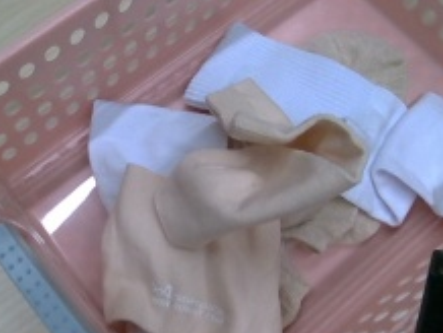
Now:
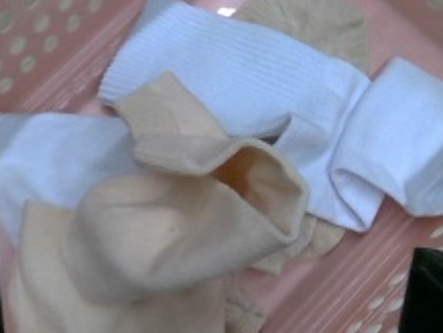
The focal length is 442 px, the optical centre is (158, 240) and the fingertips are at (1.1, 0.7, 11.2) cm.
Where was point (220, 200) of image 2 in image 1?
[297, 160]
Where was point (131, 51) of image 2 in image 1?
[213, 65]
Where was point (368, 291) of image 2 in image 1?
[400, 274]
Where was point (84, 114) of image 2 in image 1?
[173, 109]
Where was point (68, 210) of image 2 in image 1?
[160, 176]
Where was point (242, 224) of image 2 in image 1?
[319, 171]
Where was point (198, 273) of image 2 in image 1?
[281, 207]
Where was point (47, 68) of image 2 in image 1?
[144, 71]
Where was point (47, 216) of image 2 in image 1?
[145, 177]
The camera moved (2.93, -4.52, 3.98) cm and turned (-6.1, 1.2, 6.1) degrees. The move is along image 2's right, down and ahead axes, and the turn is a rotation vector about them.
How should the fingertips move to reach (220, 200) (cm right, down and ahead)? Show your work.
In image 1: (297, 160)
Lens distortion: small
Corrected for the turn = (297, 160) rotated by (6.1, -1.2, -6.1) degrees = (279, 97)
Disparity in y = 97 - 200 = -103 px
Pixels from centre = 97 - 240 = -143 px
Depth = (focal length · move down - pixels from centre · move ahead) / disparity = (442 · (-4.52) - (-143) · 3.98) / (-103) = (-1997.84 - (-569.14)) / (-103) = -1428.7 / (-103) = 13.9 cm
Right of the camera = (x - centre x) · depth / focal length = (220 - 158) · 13.9 / 442 = 1.9 cm
Down from the camera = (y - centre y) · depth / focal length = (200 - 240) · 13.9 / 442 = -1.3 cm
Offset = (right, down, depth) - fingertips = (1.9, -1.3, 13.9) - (1.1, 0.7, 11.2) = (0.8, -2.0, 2.7) cm
Between the fingers? no
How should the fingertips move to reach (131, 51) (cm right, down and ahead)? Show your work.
In image 1: (213, 65)
Lens distortion: small
Corrected for the turn = (213, 65) rotated by (6.1, -1.2, -6.1) degrees = (184, 4)
Disparity in x = 184 - 131 = 53 px
Pixels from centre = 184 - 158 = 26 px
Depth = (focal length · move right - pixels from centre · move ahead) / disparity = (442 · 2.93 - 26 · 3.98) / 53 = (1295.06 - 103.48) / 53 = 1191.58 / 53 = 22.5 cm
Right of the camera = (x - centre x) · depth / focal length = (131 - 158) · 22.5 / 442 = -1.4 cm
Down from the camera = (y - centre y) · depth / focal length = (51 - 240) · 22.5 / 442 = -9.6 cm
Offset = (right, down, depth) - fingertips = (-1.4, -9.6, 22.5) - (1.1, 0.7, 11.2) = (-2.5, -10.3, 11.3) cm
Between the fingers? no
